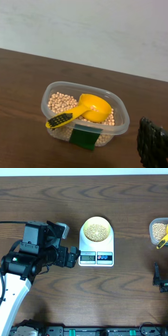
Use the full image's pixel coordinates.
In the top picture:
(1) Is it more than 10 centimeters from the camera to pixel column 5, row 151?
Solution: yes
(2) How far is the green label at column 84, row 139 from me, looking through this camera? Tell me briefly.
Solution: Roughly 27.4 centimeters.
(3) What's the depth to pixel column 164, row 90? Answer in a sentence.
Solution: I'd say 64.3 centimeters.
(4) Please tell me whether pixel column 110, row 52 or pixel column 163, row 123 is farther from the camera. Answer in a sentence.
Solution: Pixel column 110, row 52 sits farther back.
